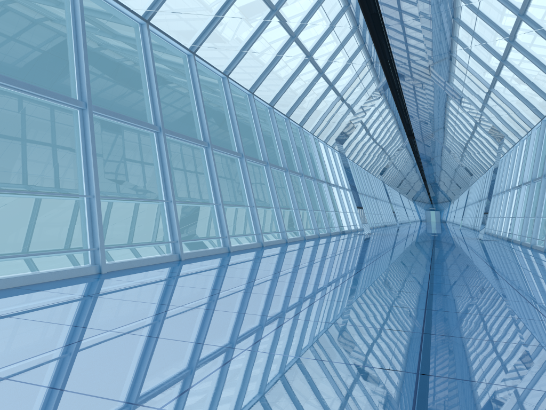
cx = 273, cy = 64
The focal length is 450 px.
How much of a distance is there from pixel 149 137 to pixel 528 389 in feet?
133

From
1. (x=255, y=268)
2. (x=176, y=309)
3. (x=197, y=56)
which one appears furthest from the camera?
(x=197, y=56)

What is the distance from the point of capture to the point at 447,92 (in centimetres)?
1118

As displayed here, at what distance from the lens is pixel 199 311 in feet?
12.4

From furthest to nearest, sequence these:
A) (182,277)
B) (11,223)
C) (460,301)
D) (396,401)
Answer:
1. (11,223)
2. (182,277)
3. (460,301)
4. (396,401)

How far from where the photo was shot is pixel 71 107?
255 inches

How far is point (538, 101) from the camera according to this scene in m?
13.9

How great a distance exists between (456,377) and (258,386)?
108 centimetres

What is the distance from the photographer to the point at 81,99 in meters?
6.74

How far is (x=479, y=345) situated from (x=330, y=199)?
1817 centimetres

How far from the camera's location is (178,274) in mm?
5877

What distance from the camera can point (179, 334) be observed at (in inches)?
121

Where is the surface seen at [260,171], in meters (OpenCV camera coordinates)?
(-0.87, 7.43, 31.40)

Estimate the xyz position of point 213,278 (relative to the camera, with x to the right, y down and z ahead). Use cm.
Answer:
(-74, 266, 560)

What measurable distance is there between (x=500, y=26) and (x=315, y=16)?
3256 mm

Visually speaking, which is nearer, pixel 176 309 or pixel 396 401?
pixel 396 401

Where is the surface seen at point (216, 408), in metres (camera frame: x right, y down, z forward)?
(-0.24, 1.47, 1.94)

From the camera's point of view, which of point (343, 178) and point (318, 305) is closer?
point (318, 305)

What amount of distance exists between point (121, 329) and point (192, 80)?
7877 mm

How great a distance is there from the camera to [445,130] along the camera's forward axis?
1609 cm

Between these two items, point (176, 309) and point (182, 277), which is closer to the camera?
point (176, 309)

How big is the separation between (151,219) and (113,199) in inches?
219

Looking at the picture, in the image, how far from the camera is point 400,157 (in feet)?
77.0
